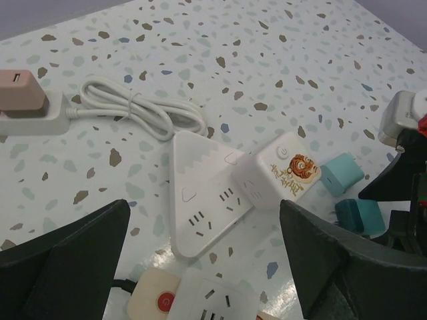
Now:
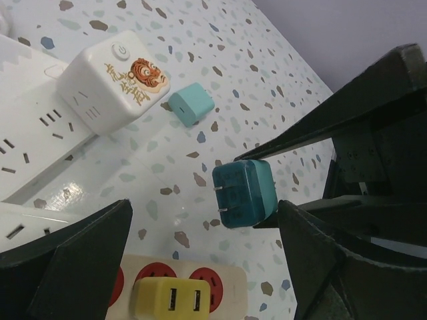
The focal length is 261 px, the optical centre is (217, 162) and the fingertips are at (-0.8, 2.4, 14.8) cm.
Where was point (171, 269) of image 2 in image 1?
out of view
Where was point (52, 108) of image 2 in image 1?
[227, 187]
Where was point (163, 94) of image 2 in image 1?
[315, 182]
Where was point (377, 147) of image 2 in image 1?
out of view
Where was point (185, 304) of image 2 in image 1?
out of view
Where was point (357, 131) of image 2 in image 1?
out of view
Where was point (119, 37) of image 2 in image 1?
[281, 139]
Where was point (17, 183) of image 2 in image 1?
[203, 243]
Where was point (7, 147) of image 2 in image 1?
[199, 217]
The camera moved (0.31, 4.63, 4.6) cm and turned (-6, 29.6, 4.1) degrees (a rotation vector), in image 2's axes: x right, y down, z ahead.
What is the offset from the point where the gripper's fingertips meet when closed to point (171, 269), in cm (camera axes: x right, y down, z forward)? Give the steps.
In image 1: out of view, so can't triangulate
Depth by eye ≈ 21.6 cm
Right of the camera ≈ -3.9 cm
Down from the camera ≈ 9.0 cm
Offset = (right, down, depth) − fingertips = (-3.9, 9.0, 21.6) − (-0.8, 2.4, 14.8) = (-3.1, 6.6, 6.8) cm
Between the fingers? no
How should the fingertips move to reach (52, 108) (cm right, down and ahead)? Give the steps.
In image 1: (227, 187)
Lens distortion: small
Without the rotation = (227, 187) rotated by (6, -29.6, -4.1) degrees = (83, 165)
Parallax in y = 165 − 108 = 57 px
Pixels from centre = 165 − 162 = 3 px
Depth = (focal length × move down − pixels from centre × move ahead) ÷ parallax = (261 × 4.63 − 3 × 4.6) ÷ 57 = (1208.43 − 13.8) ÷ 57 = 1194.63 ÷ 57 = 21.0 cm
Right of the camera ≈ -13.5 cm
Down from the camera ≈ -4.4 cm
Offset = (right, down, depth) − fingertips = (-13.5, -4.4, 21.0) − (-0.8, 2.4, 14.8) = (-12.7, -6.8, 6.2) cm
Between the fingers? no
